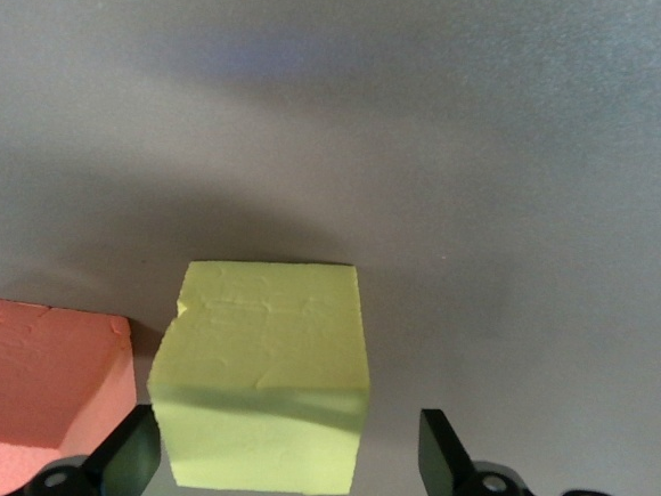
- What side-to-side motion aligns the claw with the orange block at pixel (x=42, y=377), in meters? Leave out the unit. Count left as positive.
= 0.088
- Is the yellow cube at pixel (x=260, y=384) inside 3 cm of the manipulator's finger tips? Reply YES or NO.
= NO
